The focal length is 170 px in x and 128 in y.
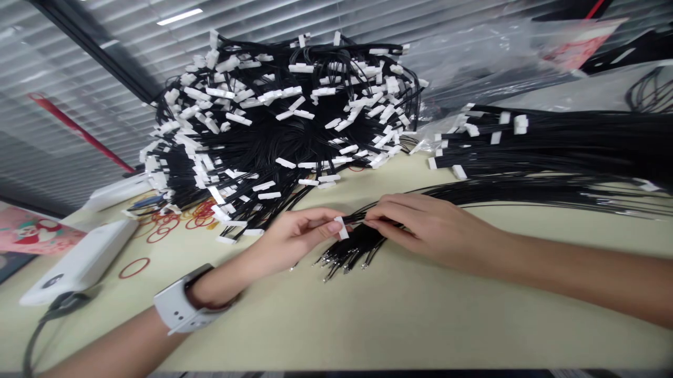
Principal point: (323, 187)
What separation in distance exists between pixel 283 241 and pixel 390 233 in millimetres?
100

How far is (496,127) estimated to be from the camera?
0.767ft

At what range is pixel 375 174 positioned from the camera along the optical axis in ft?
0.948

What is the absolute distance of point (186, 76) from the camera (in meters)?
0.200

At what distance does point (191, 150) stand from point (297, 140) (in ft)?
0.490

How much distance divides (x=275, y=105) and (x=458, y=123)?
303 millimetres

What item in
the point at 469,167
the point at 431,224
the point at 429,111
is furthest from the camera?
the point at 429,111

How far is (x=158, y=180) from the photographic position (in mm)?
324

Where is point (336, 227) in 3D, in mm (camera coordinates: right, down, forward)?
(13, 54, 170)

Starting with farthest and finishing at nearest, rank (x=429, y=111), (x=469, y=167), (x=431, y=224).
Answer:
(x=429, y=111) > (x=469, y=167) > (x=431, y=224)

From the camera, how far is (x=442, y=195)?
211 millimetres

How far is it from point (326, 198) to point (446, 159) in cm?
20.7

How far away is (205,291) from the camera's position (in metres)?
0.137

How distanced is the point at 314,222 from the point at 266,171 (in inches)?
5.12

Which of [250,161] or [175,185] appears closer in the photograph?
[250,161]

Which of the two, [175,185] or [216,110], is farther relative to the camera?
[175,185]

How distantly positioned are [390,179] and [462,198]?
97 millimetres

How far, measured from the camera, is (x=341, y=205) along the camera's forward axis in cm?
24.6

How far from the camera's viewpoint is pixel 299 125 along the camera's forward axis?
27.7 centimetres

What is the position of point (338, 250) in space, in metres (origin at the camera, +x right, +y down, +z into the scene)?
(0.016, 0.094, 0.185)

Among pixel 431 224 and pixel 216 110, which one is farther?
pixel 216 110

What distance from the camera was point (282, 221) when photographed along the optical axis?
0.532ft

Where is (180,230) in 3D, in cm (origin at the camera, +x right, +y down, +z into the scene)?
(-24.8, 9.7, 28.6)
